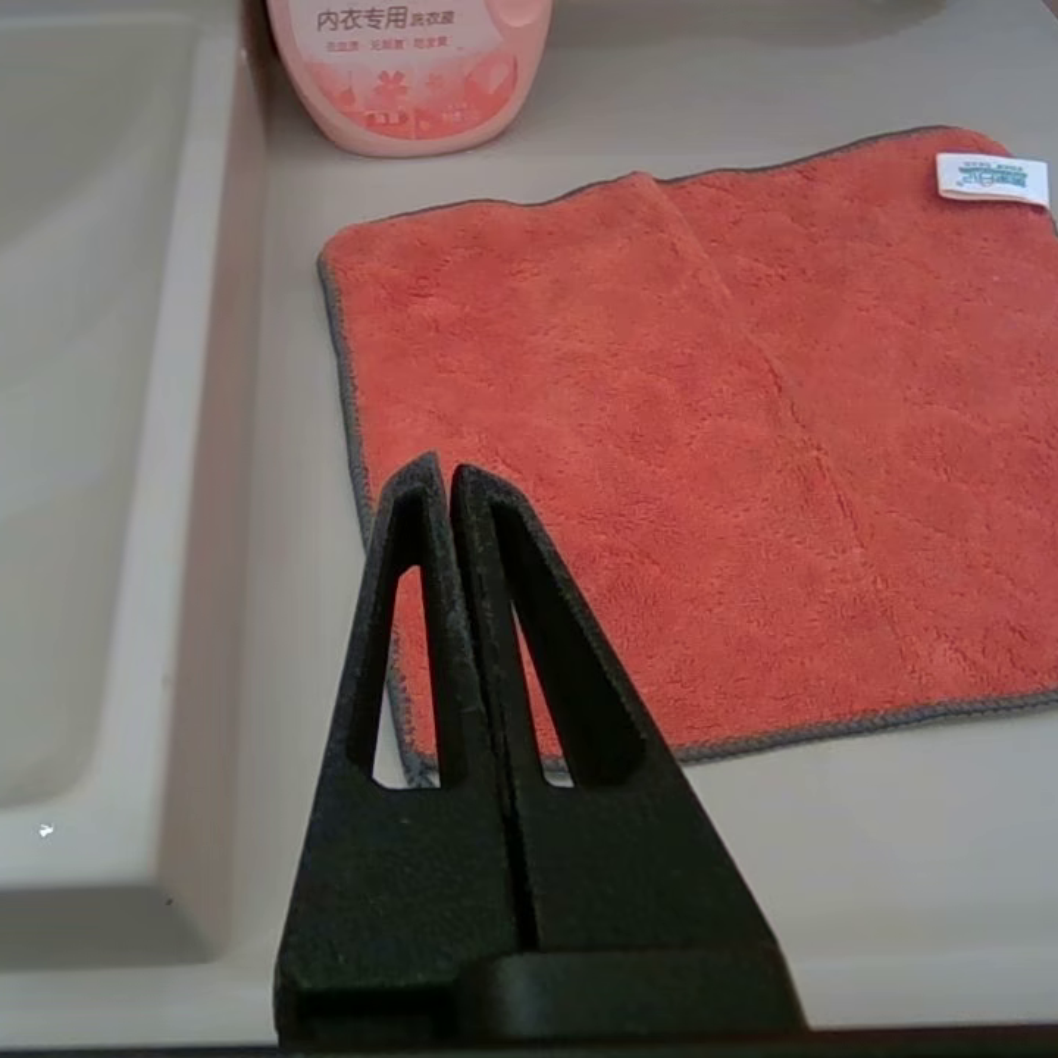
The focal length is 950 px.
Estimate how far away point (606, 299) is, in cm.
31.9
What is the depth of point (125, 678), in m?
0.205
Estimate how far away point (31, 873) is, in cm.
18.5
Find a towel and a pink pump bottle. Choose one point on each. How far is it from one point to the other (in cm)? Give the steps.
Towel: at (810, 440), depth: about 29.3 cm
Pink pump bottle: at (403, 74), depth: about 34.3 cm
Gap across the image: about 18.6 cm
Depth gap = 34.3 - 29.3 = 5.0 cm
Straight-line distance = sqrt(gap across the image^2 + depth gap^2) = sqrt(18.6^2 + 5.0^2) = 19.3 cm
